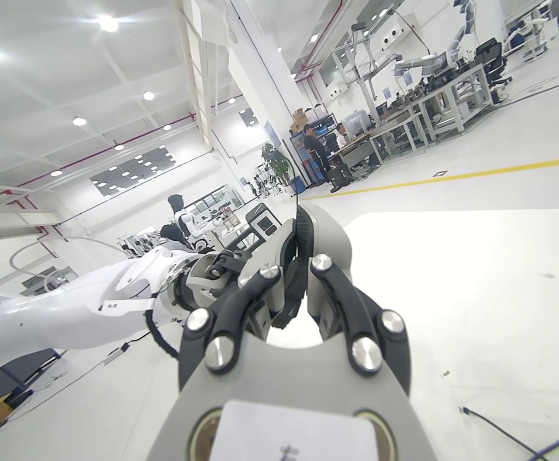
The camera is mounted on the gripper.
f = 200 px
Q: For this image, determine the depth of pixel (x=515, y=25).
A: The camera is 402.3cm from pixel (x=515, y=25).
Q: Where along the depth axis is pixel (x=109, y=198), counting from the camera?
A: Around 556.9cm.
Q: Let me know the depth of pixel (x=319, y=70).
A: Depth: 633.4cm.
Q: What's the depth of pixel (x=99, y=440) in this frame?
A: Looks like 140.1cm.
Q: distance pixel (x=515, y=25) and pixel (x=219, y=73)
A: Approximately 685.5cm.
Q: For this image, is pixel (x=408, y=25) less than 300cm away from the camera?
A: no
